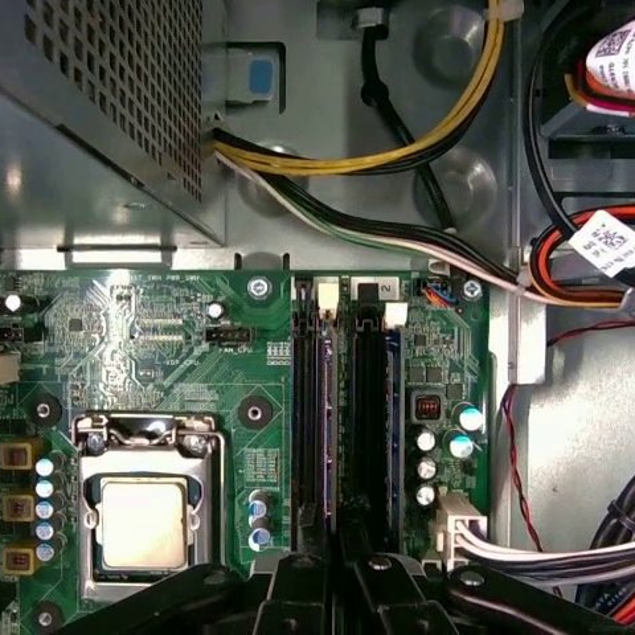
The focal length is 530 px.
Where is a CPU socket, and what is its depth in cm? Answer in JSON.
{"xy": [150, 468], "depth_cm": 17.8}
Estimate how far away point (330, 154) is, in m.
0.19
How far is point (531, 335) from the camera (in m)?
0.18
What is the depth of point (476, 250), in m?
0.17
